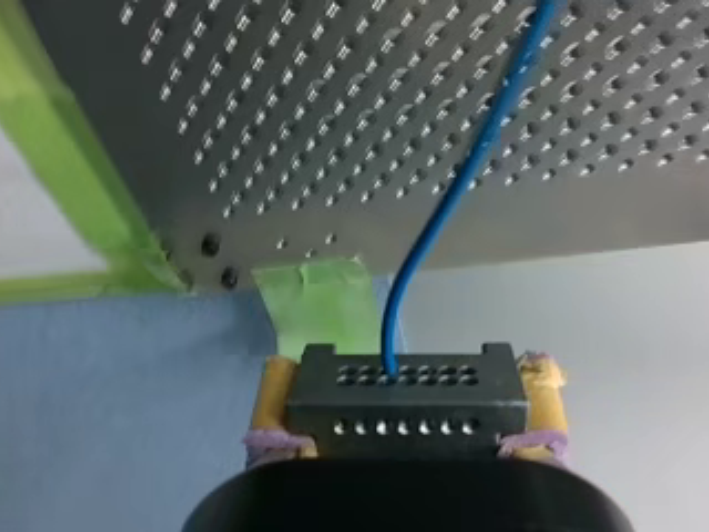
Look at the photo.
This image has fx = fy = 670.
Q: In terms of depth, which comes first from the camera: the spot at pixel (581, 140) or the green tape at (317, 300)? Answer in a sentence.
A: Checking the spot at pixel (581, 140) against the green tape at (317, 300), the one with less depth is the spot at pixel (581, 140).
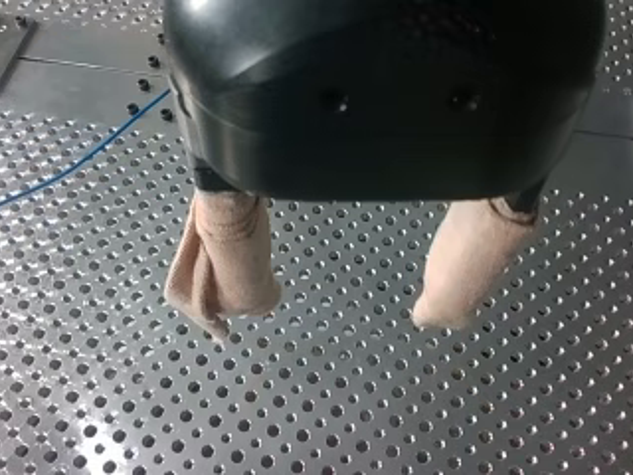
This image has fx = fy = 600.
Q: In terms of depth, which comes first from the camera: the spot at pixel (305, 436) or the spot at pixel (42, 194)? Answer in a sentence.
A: Checking the spot at pixel (305, 436) against the spot at pixel (42, 194), the one with less depth is the spot at pixel (305, 436).
